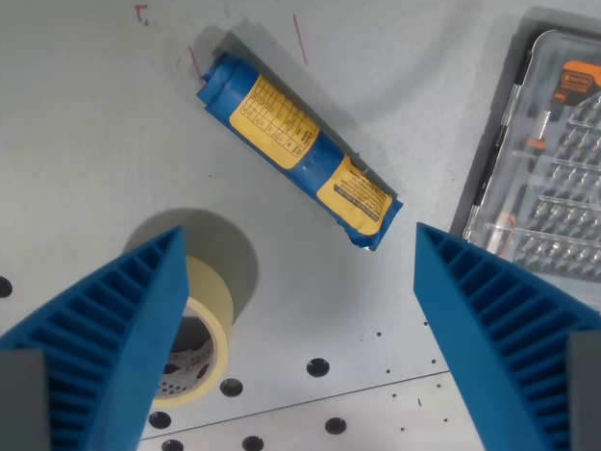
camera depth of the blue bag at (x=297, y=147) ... 13.7 inches.
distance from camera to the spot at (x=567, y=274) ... 15.7 inches.
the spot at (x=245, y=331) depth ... 17.1 inches.
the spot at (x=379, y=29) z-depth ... 13.8 inches.
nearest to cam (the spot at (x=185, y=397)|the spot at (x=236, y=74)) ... The spot at (x=236, y=74).
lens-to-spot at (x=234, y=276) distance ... 16.4 inches.
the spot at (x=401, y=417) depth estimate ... 18.5 inches.
